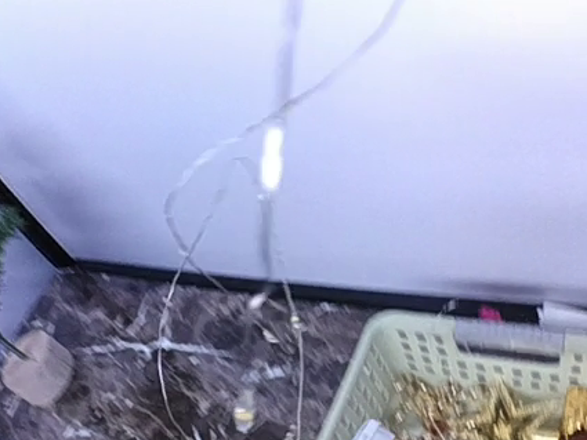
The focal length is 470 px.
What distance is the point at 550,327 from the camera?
1.208 ft

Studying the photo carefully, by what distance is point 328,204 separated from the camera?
1.393ft

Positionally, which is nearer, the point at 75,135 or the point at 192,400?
the point at 192,400

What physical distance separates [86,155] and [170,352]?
25.6 cm

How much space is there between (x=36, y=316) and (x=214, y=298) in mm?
366

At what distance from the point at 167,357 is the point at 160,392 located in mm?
46

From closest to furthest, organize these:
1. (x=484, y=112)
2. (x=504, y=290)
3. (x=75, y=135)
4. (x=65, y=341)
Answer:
(x=484, y=112)
(x=504, y=290)
(x=75, y=135)
(x=65, y=341)

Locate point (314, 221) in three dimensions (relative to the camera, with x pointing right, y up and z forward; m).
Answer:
(0.020, -0.001, 0.451)

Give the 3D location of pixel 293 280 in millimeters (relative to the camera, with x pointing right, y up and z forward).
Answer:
(0, -70, 541)

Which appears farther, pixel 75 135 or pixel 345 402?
pixel 75 135

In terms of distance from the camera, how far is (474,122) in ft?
0.99

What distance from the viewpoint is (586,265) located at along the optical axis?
34.4 cm

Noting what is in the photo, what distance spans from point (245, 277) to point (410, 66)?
0.36 meters

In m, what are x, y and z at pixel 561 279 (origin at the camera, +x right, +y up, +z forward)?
(0.234, -0.049, 0.367)

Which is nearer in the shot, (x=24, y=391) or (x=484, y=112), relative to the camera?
(x=484, y=112)

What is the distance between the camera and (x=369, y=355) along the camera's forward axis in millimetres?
338

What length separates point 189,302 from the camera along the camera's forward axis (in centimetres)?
57.0

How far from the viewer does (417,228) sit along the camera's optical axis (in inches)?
15.74

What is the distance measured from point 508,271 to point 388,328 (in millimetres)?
133

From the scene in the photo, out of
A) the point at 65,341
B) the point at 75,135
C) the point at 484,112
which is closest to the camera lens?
the point at 484,112

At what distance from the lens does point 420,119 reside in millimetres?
320

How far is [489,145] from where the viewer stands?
0.31 meters

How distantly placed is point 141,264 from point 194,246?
0.17 metres
